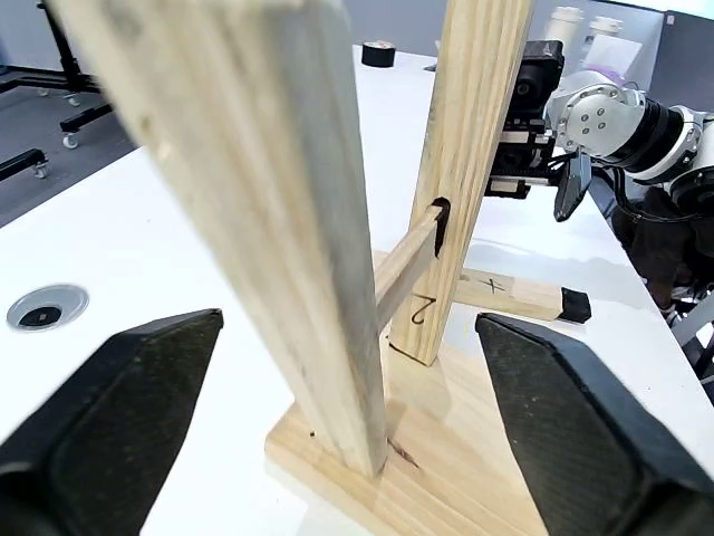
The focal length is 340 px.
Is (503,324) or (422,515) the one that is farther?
(422,515)

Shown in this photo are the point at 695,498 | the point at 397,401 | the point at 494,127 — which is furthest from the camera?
the point at 397,401

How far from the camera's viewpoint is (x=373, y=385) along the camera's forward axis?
117 mm

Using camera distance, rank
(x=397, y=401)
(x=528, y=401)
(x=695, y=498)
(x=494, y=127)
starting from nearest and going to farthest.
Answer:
(x=695, y=498), (x=528, y=401), (x=494, y=127), (x=397, y=401)

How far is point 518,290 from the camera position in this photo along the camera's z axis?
0.32 meters

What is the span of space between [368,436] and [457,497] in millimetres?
78

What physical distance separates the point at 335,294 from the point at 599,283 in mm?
392

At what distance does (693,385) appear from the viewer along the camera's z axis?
0.28m

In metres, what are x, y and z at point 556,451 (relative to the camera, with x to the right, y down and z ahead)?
(0.039, 0.031, 0.067)

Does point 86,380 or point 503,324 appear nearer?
point 86,380

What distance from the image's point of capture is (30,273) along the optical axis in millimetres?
301

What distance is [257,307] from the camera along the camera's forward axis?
0.229 ft

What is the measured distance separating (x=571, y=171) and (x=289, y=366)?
10.35 inches

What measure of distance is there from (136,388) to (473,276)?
0.31 m

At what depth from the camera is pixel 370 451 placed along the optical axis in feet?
0.51

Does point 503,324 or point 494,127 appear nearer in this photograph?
point 503,324

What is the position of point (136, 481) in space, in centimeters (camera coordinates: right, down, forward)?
(-4.5, 3.9, 6.9)

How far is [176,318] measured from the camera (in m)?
0.09

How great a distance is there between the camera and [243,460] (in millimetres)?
207

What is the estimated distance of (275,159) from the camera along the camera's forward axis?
4.6 cm

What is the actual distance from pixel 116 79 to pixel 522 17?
14.2 centimetres

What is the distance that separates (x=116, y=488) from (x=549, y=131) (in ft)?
0.99

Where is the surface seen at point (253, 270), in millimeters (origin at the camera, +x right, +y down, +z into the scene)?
(-19, -4, 62)
